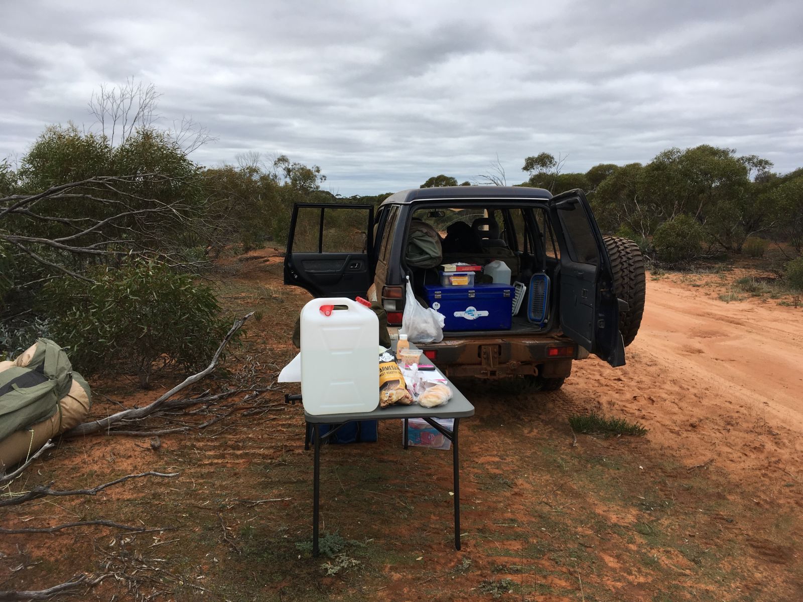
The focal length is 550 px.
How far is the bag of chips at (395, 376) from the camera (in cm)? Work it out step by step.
Edges: (387, 349), (394, 404)
Physical span ≈ 28.2 cm
Span in the image = √((394 - 387)² + (404 - 349)²) = 55 px
Distance = focal length × physical span / span in the image = 550 × 28.2 / 55 = 282.0 cm
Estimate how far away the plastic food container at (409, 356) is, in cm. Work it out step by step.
Edges: (396, 355), (421, 355)
Physical span ≈ 15.3 cm
Span in the image = 421 - 396 = 25 px
Distance = focal length × physical span / span in the image = 550 × 15.3 / 25 = 336.6 cm
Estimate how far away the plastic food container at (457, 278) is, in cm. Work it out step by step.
Edges: (440, 278), (474, 278)
Physical span ≈ 28.7 cm
Span in the image = 474 - 440 = 34 px
Distance = focal length × physical span / span in the image = 550 × 28.7 / 34 = 464.3 cm
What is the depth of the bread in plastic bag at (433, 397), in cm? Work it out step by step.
Edges: (417, 401), (452, 391)
Physical span ≈ 18.2 cm
Span in the image = √((452 - 417)² + (401 - 391)²) = 36 px
Distance = focal length × physical span / span in the image = 550 × 18.2 / 36 = 278.1 cm
